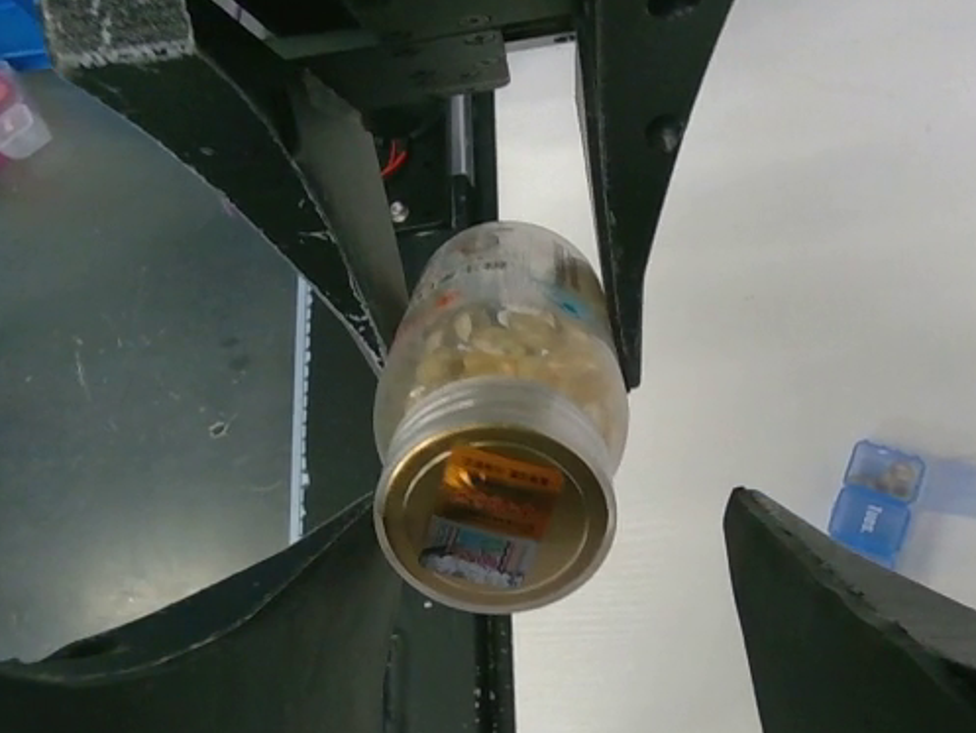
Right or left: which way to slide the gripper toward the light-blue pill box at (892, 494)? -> right
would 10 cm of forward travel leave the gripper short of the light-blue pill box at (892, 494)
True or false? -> True
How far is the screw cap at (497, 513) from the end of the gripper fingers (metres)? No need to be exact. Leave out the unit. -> 0.03
